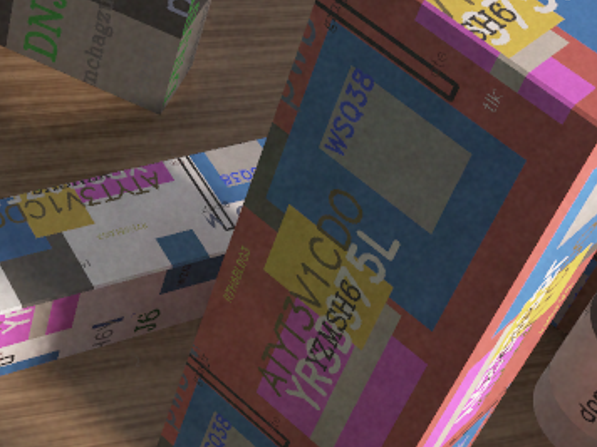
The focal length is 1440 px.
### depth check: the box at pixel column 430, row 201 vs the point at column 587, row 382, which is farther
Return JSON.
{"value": "point at column 587, row 382"}

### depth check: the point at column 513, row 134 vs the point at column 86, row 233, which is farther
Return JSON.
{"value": "point at column 86, row 233"}

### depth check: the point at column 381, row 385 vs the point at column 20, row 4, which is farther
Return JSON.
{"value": "point at column 20, row 4"}

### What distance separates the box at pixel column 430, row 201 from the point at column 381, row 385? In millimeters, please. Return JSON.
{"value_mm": 63}

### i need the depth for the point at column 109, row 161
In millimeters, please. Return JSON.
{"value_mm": 539}

